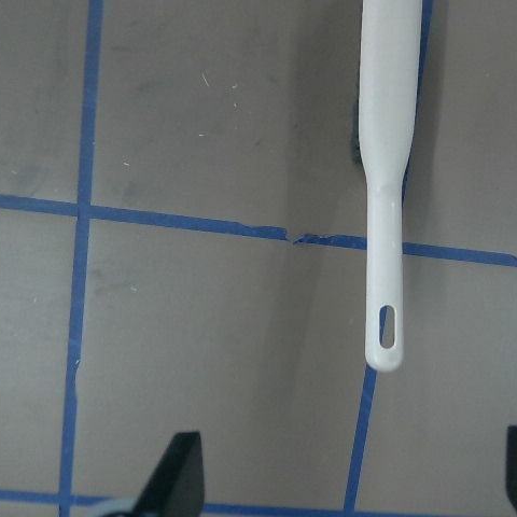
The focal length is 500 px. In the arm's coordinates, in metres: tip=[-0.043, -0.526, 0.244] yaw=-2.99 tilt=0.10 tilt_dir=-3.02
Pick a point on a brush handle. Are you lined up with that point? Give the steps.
Brush handle: at (383, 228)
Where the gripper would land: (299, 300)
Gap right in the picture ≈ 0.052 m
Gap up in the picture ≈ 0.060 m
Picture right, in the arm's axes = (cos(yaw), sin(yaw)) = (cos(-2.99), sin(-2.99)) = (-0.989, -0.151)
Picture up, in the arm's axes = (-sin(yaw), cos(yaw)) = (0.151, -0.989)
Move = gap right * picture right + gap up * picture up = 0.052 * (-0.989, -0.151) + 0.060 * (0.151, -0.989) = (-0.042, -0.067) m
Target = tip + move = (-0.043, -0.526) + (-0.042, -0.067) = (-0.085, -0.593) m
Distance to move = sqrt((-0.042)^2 + (-0.067)^2) = 0.079 m
Lined up (within 0.02 m)? 0.079 >= 0.02, so no
